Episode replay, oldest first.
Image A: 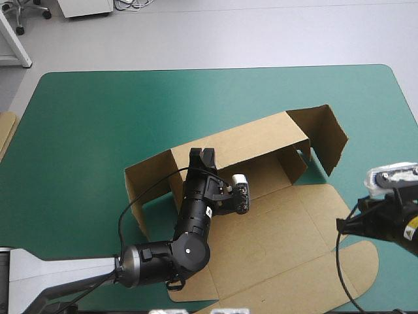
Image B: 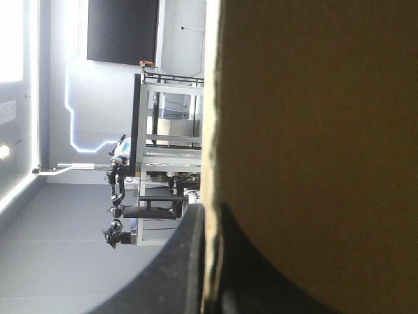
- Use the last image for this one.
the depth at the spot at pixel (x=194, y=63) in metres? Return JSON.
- {"answer_m": 5.00}
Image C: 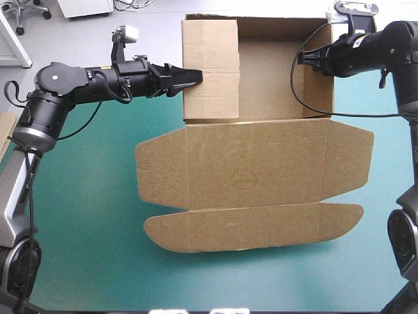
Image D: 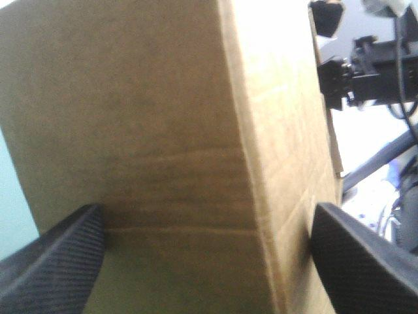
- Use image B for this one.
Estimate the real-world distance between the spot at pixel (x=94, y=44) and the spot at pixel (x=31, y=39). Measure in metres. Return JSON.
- {"answer_m": 0.81}
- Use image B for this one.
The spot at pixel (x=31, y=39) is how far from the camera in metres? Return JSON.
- {"answer_m": 4.46}
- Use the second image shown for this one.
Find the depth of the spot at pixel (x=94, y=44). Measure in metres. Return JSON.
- {"answer_m": 4.78}
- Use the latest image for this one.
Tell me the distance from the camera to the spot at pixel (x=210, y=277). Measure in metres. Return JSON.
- {"answer_m": 0.10}
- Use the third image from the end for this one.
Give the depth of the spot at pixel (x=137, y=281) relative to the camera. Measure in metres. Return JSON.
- {"answer_m": 0.07}
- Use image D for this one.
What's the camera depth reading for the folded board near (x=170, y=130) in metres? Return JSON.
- {"answer_m": 0.10}
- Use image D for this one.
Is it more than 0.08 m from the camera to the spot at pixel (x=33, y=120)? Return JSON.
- {"answer": true}
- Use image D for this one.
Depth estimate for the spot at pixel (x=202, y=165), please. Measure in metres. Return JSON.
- {"answer_m": 0.09}
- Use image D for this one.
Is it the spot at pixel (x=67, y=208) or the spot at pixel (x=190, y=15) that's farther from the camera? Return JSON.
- {"answer": "spot at pixel (x=67, y=208)"}
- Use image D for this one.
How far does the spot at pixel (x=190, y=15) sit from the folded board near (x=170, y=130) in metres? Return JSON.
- {"answer_m": 0.03}
